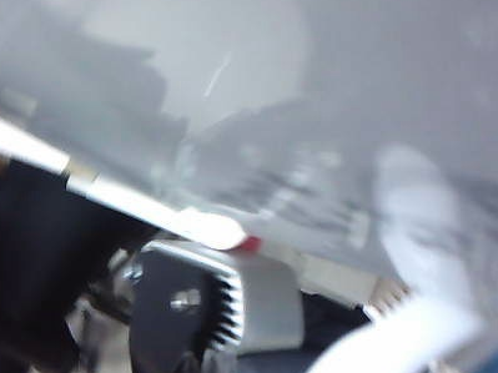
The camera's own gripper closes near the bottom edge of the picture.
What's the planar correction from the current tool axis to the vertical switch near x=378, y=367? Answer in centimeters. right 3.7 centimeters, down 2.6 centimeters
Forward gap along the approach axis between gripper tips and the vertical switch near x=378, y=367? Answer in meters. about 0.019 meters
